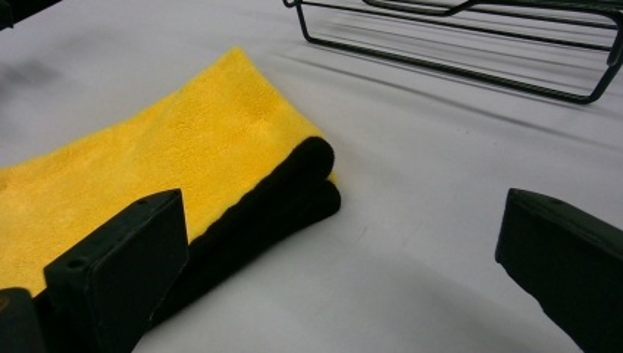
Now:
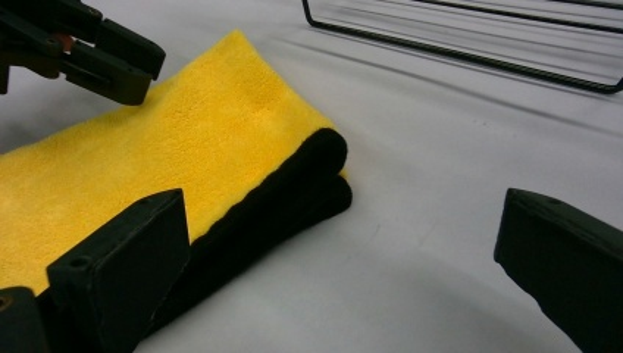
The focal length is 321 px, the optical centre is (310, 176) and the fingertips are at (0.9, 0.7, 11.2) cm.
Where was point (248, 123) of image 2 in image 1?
[246, 132]
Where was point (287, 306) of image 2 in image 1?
[279, 302]
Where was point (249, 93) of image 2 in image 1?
[247, 105]
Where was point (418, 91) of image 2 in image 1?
[406, 103]
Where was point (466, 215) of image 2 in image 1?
[449, 218]
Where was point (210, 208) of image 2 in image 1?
[209, 210]
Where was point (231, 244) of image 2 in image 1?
[227, 244]
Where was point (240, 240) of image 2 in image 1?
[235, 240]
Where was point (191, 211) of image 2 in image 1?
[191, 213]
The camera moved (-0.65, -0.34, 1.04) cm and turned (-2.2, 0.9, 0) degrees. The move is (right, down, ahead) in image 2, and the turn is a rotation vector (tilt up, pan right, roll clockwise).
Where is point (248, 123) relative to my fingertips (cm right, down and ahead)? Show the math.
Same point in image 1: (246, 132)
Lens distortion: small
Without the rotation = (246, 132) rotated by (2.2, -0.9, 0) degrees = (240, 119)
Shift in x = 240 − 248 = -8 px, too small to triangulate
Estimated depth ≈ 18.2 cm
Right of the camera = (x − centre x) × depth / focal length = (248 − 310) × 18.2 / 321 = -3.5 cm
Down from the camera = (y − centre y) × depth / focal length = (123 − 176) × 18.2 / 321 = -3.0 cm
Offset = (right, down, depth) − fingertips = (-3.5, -3.0, 18.2) − (0.9, 0.7, 11.2) = (-4.4, -3.7, 7.0) cm
Between the fingers? no
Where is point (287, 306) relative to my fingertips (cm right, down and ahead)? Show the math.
Same point in image 1: (279, 302)
Lens distortion: small
Without the rotation = (279, 302) rotated by (2.2, -0.9, 0) degrees = (274, 288)
Shift in y = 288 − 306 = -18 px
Pixels from centre = 288 − 176 = 112 px
Depth = (focal length × move down − pixels from centre × move ahead) / shift = (321 × (-0.34) − 112 × 1.04) / (-18) = (-109.14 − 116.48) / (-18) = -225.62 / (-18) = 12.5 cm
Right of the camera = (x − centre x) × depth / focal length = (287 − 310) × 12.5 / 321 = -0.9 cm
Down from the camera = (y − centre y) × depth / focal length = (306 − 176) × 12.5 / 321 = 5.1 cm
Offset = (right, down, depth) − fingertips = (-0.9, 5.1, 12.5) − (0.9, 0.7, 11.2) = (-1.8, 4.4, 1.3) cm
Between the fingers? no
